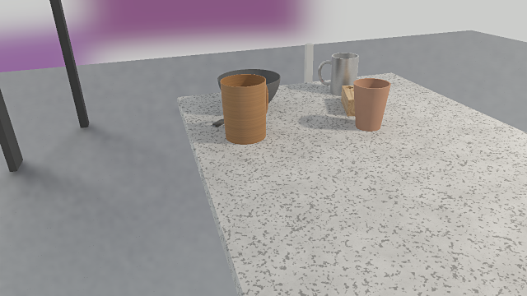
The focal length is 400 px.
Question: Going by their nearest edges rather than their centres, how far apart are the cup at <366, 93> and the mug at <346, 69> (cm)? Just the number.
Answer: 17.8

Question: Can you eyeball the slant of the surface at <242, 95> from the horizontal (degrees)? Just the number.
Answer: 89

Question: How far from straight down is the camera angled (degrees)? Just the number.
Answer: 64

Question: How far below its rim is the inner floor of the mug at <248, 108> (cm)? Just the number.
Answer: 12.5

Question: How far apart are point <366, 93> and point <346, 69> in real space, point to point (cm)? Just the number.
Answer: 25.2

